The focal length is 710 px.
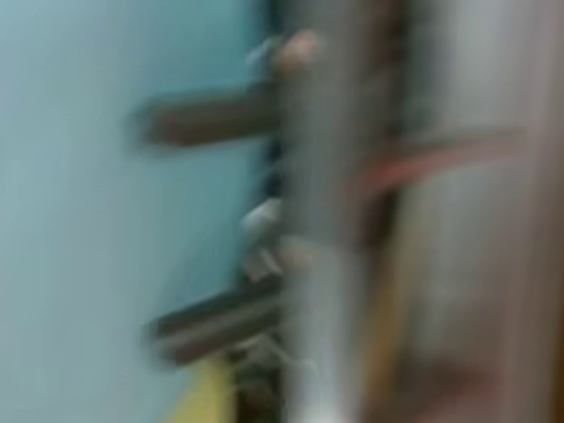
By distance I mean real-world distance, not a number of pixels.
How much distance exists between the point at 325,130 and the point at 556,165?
6.7 centimetres

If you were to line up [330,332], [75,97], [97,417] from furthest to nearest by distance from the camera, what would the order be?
1. [97,417]
2. [75,97]
3. [330,332]

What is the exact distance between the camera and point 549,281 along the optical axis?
0.17m

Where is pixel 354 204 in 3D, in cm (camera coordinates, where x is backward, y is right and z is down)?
(-11.2, 1.1, -0.1)

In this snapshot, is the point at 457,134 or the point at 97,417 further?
the point at 97,417

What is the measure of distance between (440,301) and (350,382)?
32 mm

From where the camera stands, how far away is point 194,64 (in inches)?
6.21

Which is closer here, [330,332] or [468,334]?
[330,332]

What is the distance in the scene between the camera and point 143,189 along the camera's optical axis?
0.15 m

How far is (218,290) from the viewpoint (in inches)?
7.05

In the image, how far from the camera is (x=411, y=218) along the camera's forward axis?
135 mm

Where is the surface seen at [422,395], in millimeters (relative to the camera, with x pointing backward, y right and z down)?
(-143, 29, 37)

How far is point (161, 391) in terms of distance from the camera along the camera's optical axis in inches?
6.81

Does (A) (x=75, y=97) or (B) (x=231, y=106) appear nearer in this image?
(A) (x=75, y=97)

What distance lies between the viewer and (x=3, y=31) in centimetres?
12.0

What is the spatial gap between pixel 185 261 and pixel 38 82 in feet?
0.19

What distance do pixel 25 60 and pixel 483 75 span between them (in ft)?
0.27

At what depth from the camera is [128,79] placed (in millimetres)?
145

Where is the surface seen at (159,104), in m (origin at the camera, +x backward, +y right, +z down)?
(-0.152, -0.026, -0.023)

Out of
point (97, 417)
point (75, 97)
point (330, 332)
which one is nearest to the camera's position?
point (330, 332)

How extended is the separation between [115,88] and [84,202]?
2.3 centimetres

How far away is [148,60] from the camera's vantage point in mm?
148

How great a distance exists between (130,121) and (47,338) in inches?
1.82
